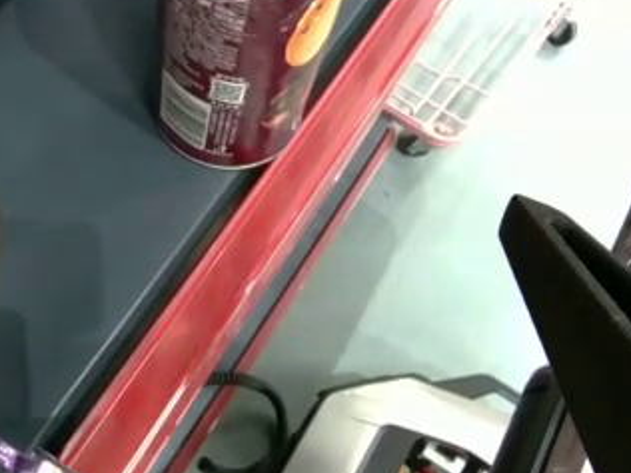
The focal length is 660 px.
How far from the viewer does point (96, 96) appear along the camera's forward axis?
28.1 centimetres

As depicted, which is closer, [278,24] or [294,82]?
[278,24]

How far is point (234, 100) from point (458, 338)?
1111 mm

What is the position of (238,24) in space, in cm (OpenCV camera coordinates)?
(-2.5, -6.7, 20.8)

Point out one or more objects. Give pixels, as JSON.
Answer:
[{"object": "wire cart", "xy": [508, 12]}]

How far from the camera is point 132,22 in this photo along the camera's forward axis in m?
0.300

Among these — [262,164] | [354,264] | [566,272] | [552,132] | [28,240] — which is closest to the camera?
[566,272]

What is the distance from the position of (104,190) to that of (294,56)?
0.316 feet

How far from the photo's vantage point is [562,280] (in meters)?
0.116

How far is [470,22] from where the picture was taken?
1.590 metres

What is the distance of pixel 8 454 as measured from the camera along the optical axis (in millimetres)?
214

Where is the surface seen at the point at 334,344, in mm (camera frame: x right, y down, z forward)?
(28, 196, 1208)

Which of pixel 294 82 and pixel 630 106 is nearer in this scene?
pixel 294 82

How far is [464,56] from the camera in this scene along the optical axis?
153.5 centimetres

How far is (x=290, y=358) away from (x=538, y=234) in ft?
3.524

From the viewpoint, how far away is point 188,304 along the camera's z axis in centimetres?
26.1

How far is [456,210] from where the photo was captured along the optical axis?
1.387m

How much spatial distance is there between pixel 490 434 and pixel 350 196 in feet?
1.564
